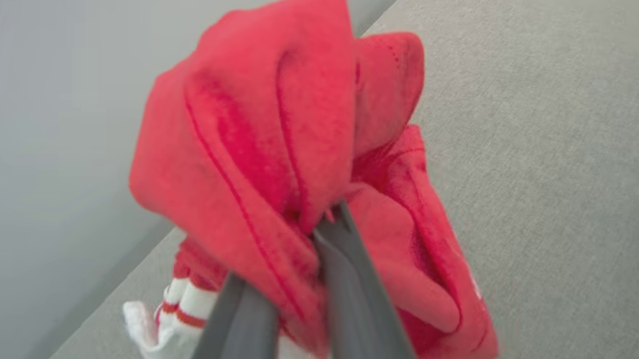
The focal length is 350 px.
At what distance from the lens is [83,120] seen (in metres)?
0.413

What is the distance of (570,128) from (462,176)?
11.2 cm

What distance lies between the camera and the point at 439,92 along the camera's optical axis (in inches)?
15.25

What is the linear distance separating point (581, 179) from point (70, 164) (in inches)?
22.03

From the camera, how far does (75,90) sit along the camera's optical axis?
1.266ft

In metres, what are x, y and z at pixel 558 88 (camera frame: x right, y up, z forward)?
(0.238, 0.091, 0.362)

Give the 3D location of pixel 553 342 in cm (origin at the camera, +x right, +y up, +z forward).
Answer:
(15.7, -11.0, 25.2)

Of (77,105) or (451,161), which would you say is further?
(77,105)

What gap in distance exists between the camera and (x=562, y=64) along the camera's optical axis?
1.243ft

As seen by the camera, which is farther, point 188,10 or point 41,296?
point 41,296

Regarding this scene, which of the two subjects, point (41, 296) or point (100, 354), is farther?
point (41, 296)

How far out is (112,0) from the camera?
36.1cm

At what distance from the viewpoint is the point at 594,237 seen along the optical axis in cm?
28.4

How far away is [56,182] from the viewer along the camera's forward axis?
430 mm

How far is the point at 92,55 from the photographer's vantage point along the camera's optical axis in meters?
0.378

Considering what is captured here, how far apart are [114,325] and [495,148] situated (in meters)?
0.386

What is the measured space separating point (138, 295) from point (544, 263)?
0.342 meters

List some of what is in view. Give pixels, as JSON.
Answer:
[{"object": "white sleeve", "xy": [174, 325]}]
